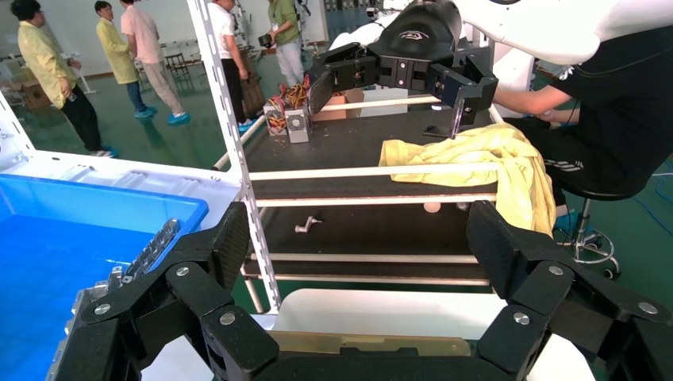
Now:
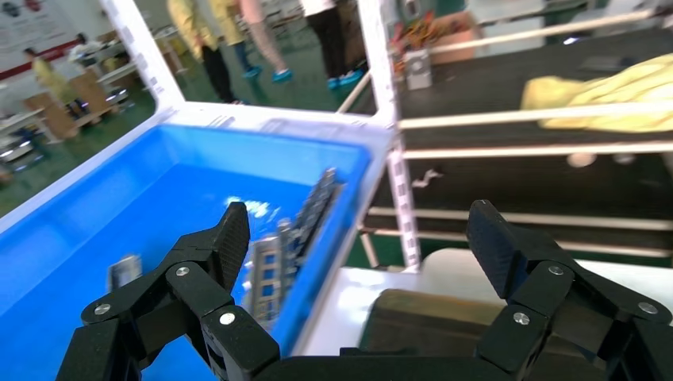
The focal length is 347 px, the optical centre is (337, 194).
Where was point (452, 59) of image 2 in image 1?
[329, 118]
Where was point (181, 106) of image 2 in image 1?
[32, 153]
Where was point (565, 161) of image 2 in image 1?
[422, 208]
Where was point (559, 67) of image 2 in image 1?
[409, 132]
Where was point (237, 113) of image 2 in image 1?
[96, 164]
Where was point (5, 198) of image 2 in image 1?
out of view
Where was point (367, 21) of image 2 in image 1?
[214, 94]
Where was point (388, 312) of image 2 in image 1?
hidden
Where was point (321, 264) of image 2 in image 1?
hidden
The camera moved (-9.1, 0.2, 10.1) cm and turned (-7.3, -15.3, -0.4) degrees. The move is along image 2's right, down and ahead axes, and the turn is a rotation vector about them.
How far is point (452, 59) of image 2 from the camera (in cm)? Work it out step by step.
In image 1: (329, 118)
Lens distortion: small
Without the rotation = (329, 118) rotated by (7.3, 15.3, 0.4) degrees = (426, 67)
Disparity in x = 426 - 452 = -26 px
Pixels from centre = 426 - 337 = 89 px
Depth = (focal length * move right - pixels from centre * move ahead) / disparity = (347 * (-9.1) - 89 * 10.1) / (-26) = (-3157.7 - 898.9) / (-26) = -4056.6 / (-26) = 156.0 cm
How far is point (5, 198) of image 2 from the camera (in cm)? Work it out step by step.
In image 1: out of view, so can't triangulate
Depth by eye ~ 309.9 cm
